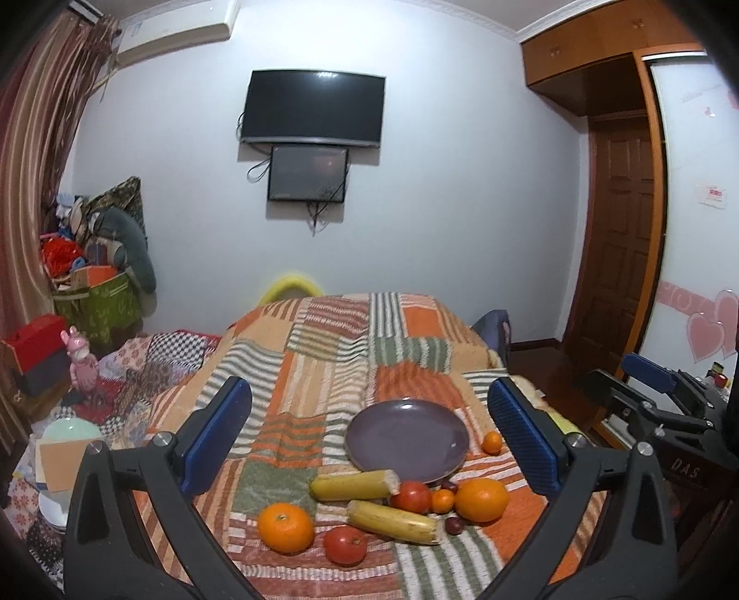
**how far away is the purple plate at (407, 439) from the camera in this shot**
About 16.2 inches

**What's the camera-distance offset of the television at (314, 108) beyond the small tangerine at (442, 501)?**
About 36.2 inches

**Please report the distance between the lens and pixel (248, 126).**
About 45.3 inches

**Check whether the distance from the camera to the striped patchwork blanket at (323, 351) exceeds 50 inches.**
No

